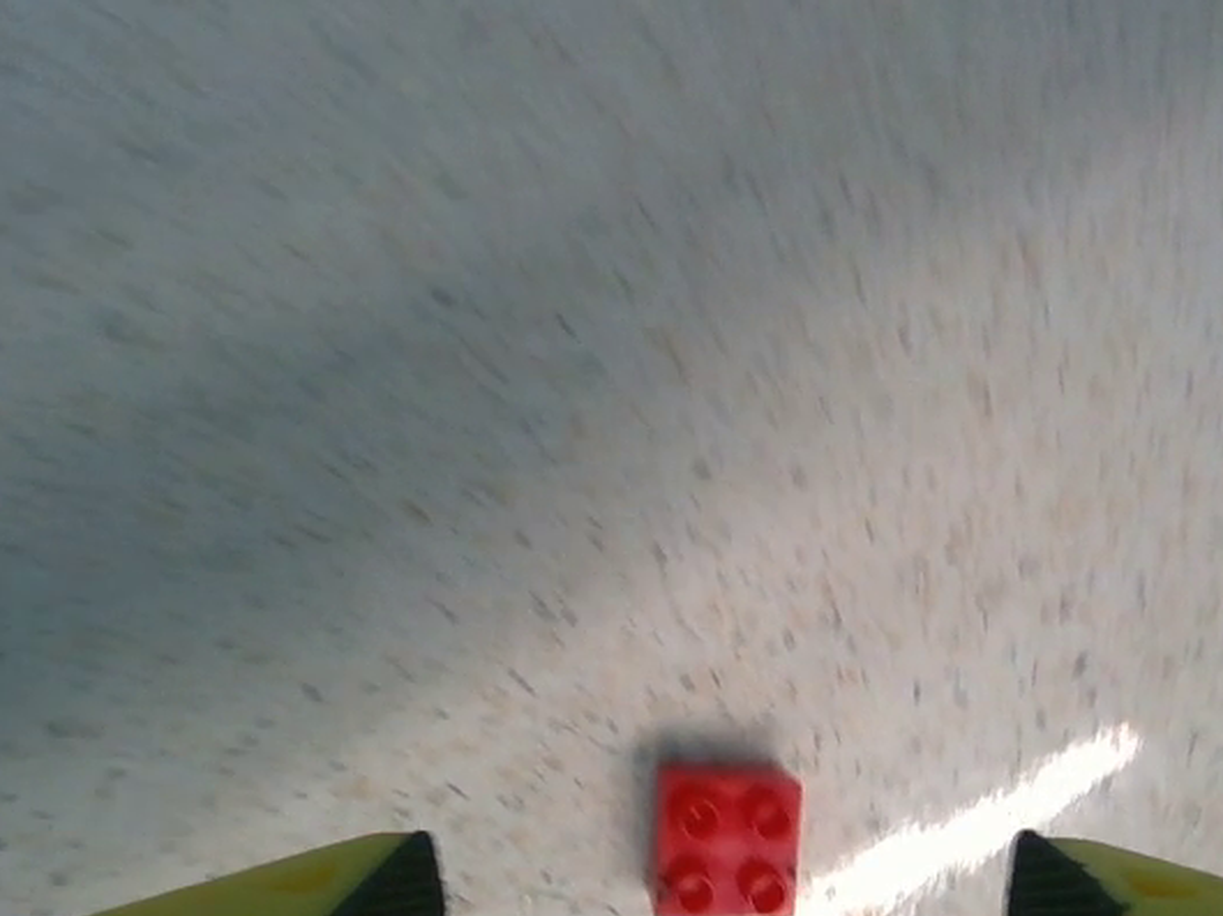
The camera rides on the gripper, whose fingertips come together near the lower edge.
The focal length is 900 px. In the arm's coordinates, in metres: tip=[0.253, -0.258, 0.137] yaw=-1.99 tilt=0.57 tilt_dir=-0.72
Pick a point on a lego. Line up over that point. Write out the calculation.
Lego: pixel (728, 843)
Where the gripper would land: (632, 732)
Offset right in the image ≈ 0.020 m
Offset up in the image ≈ -0.022 m
Image right, in the arm's axes = (cos(yaw), sin(yaw)) = (cos(-1.99), sin(-1.99)) = (-0.407, -0.913)
Image up, in the arm's axes = (-sin(yaw), cos(yaw)) = (0.913, -0.407)
Move = offset right · image right + offset up · image up = 0.020 · (-0.407, -0.913) + (-0.022) · (0.913, -0.407) = (-0.028, -0.009) m
Goal = tip + move = (0.253, -0.258) + (-0.028, -0.009) = (0.225, -0.267) m
Length of the move = √((-0.028)² + (-0.009)²) = 0.029 m
Lined up already (within 0.02 m)? 0.029 ≥ 0.02, so no
